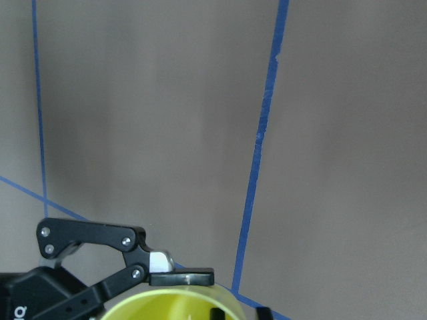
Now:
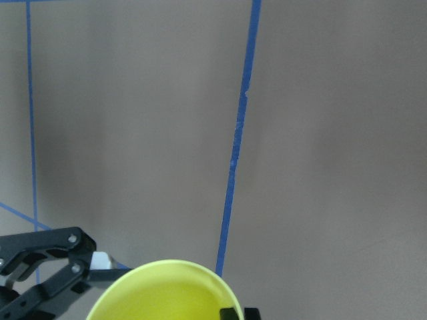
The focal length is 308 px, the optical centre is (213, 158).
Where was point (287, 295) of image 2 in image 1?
[314, 277]
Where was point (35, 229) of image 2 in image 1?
[45, 207]
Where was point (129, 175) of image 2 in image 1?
[143, 150]
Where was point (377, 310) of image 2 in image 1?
[416, 294]
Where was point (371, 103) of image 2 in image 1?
[422, 67]
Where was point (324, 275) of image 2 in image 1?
[357, 256]
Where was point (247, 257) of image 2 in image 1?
[272, 237]
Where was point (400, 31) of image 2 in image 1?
out of view
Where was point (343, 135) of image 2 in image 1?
[387, 104]
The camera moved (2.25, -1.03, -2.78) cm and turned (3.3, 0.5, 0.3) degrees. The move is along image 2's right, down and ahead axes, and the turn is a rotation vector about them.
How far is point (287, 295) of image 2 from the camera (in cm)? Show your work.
Match in image 1: (314, 277)
Lens distortion: small
Without the rotation = (314, 277) rotated by (-3.3, -0.5, -0.3) degrees = (314, 297)
Disparity in x = 314 − 287 = 27 px
Pixels from centre = 314 − 213 = 101 px
Depth = (focal length × move right − pixels from centre × move ahead) ÷ disparity = (308 × 2.25 − 101 × (-2.78)) ÷ 27 = (693 − (-280.78)) ÷ 27 = 973.78 ÷ 27 = 36.1 cm
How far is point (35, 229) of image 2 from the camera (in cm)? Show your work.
Match in image 1: (45, 207)
Lens distortion: small
Without the rotation = (45, 207) rotated by (-3.3, -0.5, -0.3) degrees = (40, 227)
Disparity in x = 40 − 35 = 5 px, too small to triangulate
Depth ≈ 59.6 cm
